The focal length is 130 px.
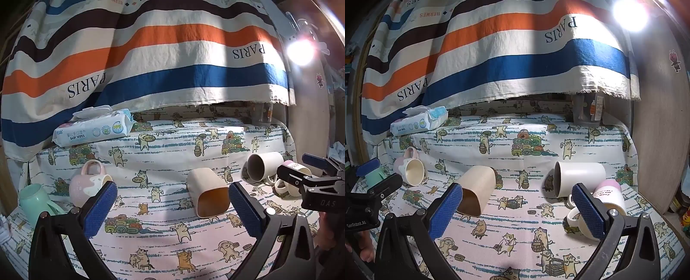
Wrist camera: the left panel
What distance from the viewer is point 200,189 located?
22.4 centimetres

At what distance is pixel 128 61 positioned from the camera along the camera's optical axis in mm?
277

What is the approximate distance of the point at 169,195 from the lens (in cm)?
31.4

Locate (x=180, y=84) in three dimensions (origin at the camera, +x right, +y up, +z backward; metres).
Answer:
(0.022, 0.156, -0.327)

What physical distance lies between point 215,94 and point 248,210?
0.332 m

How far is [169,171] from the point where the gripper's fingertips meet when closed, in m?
0.191

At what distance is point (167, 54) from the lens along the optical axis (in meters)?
0.298

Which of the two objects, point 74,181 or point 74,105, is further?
point 74,105

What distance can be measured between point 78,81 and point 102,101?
0.315 ft

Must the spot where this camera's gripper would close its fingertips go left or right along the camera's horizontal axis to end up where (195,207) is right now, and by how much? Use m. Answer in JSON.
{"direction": "right", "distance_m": 0.045}

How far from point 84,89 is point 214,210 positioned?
41.3 centimetres

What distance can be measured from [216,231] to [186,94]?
31.7 cm

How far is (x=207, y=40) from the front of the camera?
279 mm

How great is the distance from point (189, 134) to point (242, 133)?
0.163 m

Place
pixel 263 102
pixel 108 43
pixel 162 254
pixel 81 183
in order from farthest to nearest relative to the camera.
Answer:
pixel 263 102
pixel 108 43
pixel 81 183
pixel 162 254

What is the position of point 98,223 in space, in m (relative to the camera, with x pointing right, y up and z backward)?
(-0.051, -0.056, -0.070)

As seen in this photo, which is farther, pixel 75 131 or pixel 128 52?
pixel 128 52

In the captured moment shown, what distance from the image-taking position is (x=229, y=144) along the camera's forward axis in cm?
33.8

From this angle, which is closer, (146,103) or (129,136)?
(129,136)

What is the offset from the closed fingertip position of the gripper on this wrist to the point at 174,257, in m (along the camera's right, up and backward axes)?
(0.005, -0.132, -0.012)

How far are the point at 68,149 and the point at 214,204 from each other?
353 millimetres

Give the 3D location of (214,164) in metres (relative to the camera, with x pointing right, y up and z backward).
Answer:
(0.117, -0.056, -0.343)

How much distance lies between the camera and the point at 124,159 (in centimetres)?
29.1

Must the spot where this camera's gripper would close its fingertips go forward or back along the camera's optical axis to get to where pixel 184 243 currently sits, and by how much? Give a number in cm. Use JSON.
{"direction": "forward", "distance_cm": 3.6}

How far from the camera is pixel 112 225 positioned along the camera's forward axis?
0.198 m

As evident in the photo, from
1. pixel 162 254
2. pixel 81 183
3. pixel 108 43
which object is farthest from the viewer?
pixel 108 43

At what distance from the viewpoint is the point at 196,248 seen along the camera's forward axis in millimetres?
153
